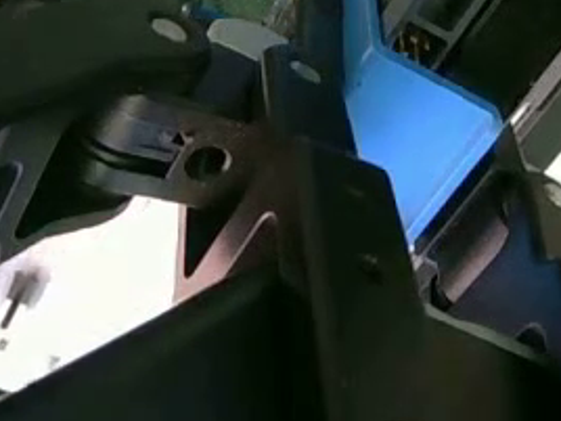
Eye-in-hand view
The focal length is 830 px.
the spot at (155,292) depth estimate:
611 millimeters
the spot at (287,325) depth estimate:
80 millimeters
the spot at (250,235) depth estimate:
97 millimeters
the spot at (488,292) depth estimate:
120 millimeters
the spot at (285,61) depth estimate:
116 millimeters
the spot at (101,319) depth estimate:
629 millimeters
